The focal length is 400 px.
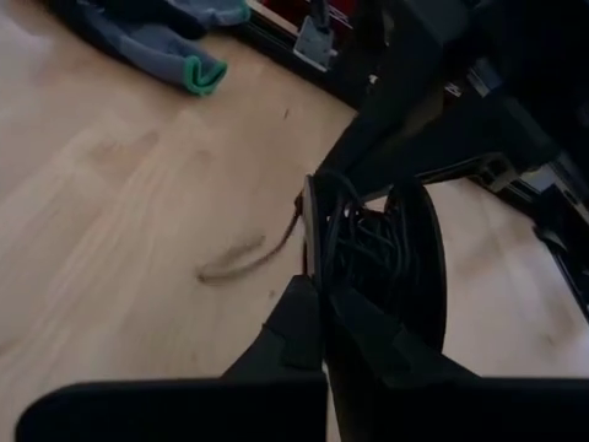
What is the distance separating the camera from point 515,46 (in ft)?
0.416

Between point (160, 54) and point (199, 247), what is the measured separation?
18.4 cm

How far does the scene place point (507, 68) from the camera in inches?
5.11

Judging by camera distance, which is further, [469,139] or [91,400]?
[469,139]

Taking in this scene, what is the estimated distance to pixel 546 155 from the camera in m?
0.126

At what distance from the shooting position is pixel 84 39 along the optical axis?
33.7 cm

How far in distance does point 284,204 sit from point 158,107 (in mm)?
132

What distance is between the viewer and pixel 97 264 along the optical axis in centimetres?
21.0

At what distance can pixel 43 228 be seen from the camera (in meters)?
0.207

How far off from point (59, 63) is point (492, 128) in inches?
12.34

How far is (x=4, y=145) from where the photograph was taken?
22.8 cm

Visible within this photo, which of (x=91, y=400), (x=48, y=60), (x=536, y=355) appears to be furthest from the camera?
(x=536, y=355)

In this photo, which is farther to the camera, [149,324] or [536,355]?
[536,355]

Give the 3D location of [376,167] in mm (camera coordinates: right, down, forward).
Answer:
(32, -21, 155)

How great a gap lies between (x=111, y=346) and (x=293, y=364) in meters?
0.158

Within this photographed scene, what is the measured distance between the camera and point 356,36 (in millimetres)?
499

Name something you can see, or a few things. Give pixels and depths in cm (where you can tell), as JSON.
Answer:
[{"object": "short thin strand", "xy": [264, 258]}, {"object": "green cuff", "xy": [189, 74], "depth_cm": 33.7}, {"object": "thin black cord", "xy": [366, 240]}]

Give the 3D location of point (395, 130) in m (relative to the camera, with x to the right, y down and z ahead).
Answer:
(0.038, -0.034, 0.151)
